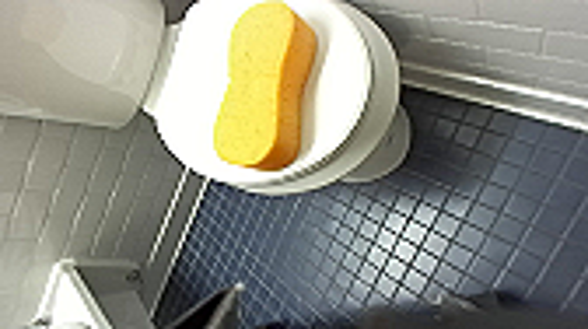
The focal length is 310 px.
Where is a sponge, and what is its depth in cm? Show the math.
Location: (257, 82)
Edges: (229, 78), (302, 90)
Span in pixels = √((302 - 229)² + (90 - 78)²) = 74 px
Physical span ≈ 10.5 cm
Distance from the camera = focal length × physical span / span in pixels = 310 × 10.5 / 74 = 44.0 cm
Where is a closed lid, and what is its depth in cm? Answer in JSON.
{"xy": [348, 89], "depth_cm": 40.4}
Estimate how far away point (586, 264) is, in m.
0.558
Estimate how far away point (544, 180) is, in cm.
61.4
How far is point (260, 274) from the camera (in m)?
1.018
